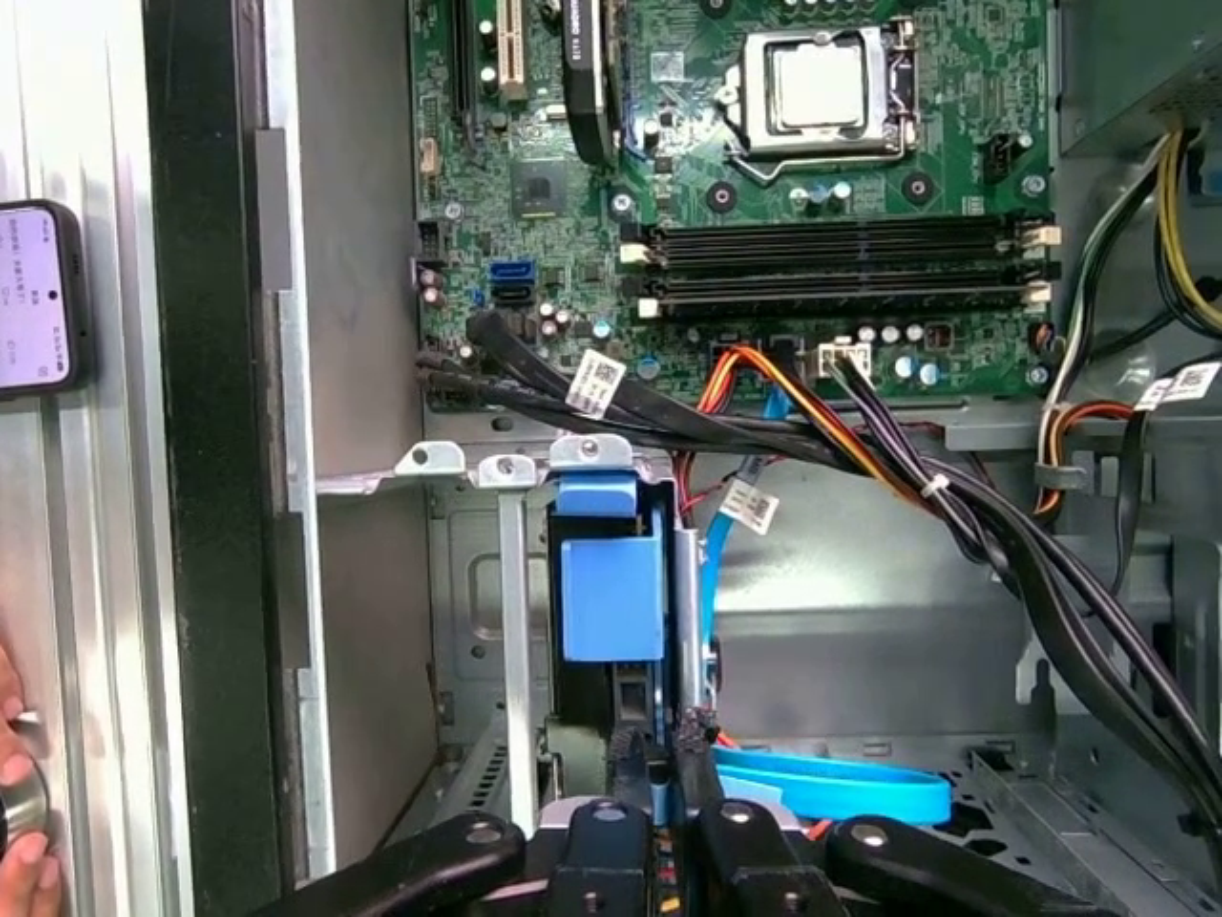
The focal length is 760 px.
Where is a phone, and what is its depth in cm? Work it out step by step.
Position in the image: (44, 335)
Endpoints: (43, 201), (43, 392)
Span in pixels = 392 - 201 = 191 px
Physical span ≈ 7.9 cm
Distance from the camera = focal length × physical span / span in pixels = 760 × 7.9 / 191 = 31.4 cm
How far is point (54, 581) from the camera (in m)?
0.33
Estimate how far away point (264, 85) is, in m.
0.15
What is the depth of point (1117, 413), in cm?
25.7
